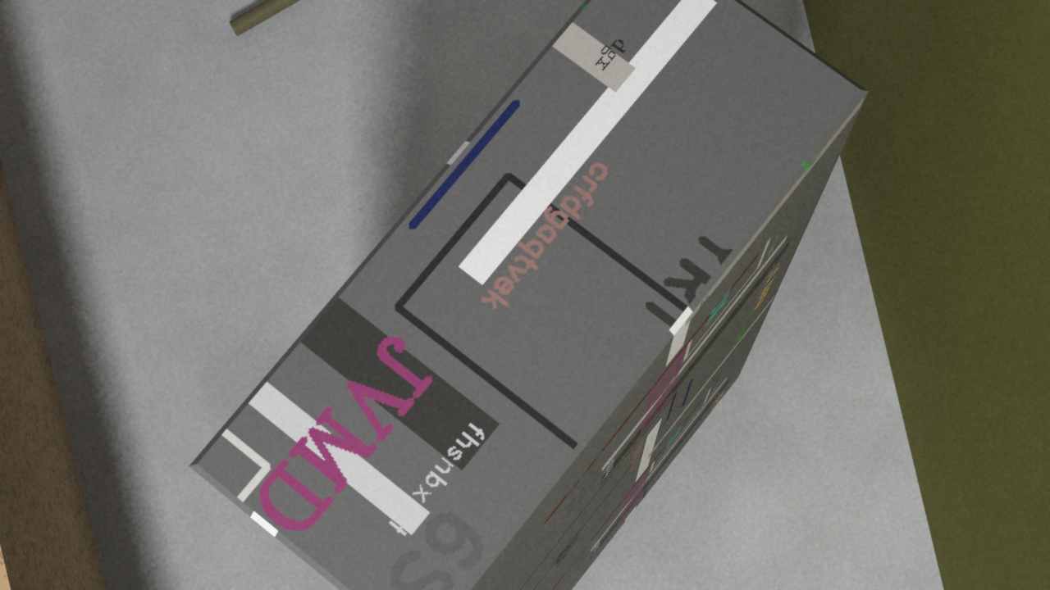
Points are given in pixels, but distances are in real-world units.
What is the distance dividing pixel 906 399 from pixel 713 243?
6.81 inches

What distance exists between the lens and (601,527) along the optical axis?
329 mm

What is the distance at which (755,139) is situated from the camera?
0.222 metres

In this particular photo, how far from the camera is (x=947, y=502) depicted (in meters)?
0.360

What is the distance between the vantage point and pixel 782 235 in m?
0.254

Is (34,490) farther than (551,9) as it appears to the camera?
No

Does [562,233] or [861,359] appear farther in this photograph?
[861,359]

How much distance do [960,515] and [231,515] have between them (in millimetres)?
153

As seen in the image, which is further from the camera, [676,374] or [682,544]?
[682,544]

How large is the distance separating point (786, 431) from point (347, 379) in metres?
0.189

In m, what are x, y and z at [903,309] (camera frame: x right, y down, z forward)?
(0.078, 0.003, 0.367)

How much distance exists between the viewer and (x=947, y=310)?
33.3 cm

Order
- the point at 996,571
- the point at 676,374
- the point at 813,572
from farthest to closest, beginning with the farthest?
the point at 813,572 > the point at 996,571 > the point at 676,374

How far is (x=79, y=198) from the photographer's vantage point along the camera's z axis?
0.402 metres

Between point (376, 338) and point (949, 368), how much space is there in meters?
0.158

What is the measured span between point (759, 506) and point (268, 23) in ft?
0.518

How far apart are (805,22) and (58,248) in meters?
0.178

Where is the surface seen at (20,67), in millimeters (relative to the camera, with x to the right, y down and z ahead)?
(-117, -53, 411)

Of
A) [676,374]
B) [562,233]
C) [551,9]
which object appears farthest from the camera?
[551,9]

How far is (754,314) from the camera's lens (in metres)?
0.306

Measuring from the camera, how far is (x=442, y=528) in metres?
0.210

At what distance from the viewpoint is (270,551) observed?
381 mm

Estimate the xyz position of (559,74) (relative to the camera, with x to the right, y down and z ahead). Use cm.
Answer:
(0.4, -2.8, 22.5)
